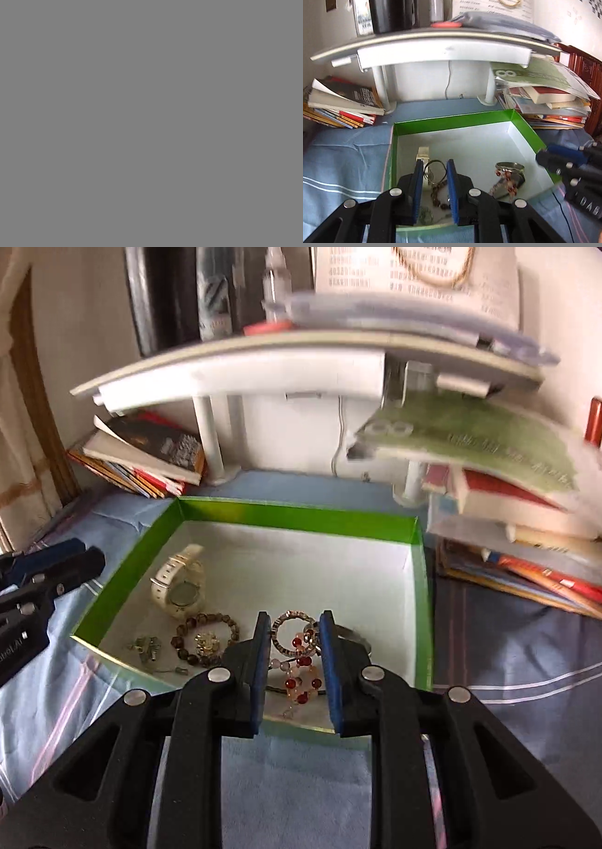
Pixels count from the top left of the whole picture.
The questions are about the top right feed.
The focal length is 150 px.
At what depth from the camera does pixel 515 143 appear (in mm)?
351

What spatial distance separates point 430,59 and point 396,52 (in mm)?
44

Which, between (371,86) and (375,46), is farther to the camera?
(371,86)

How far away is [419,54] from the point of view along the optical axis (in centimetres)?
17.5

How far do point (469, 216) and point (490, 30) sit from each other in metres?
0.24

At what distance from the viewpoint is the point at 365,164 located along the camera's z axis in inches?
11.01

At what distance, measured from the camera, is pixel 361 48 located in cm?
15.2

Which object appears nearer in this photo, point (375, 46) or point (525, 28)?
point (375, 46)

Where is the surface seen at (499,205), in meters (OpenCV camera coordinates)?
(0.027, 0.045, 0.070)

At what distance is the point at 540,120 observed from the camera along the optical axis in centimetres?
39.6

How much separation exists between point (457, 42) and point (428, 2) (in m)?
0.18

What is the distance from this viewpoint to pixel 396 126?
28.7 cm

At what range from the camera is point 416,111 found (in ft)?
1.52

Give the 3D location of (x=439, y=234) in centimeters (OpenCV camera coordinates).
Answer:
(-1.4, 17.6, 18.7)

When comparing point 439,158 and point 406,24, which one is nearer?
point 406,24

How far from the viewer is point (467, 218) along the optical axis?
0.07m

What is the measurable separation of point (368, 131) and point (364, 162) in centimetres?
9.8

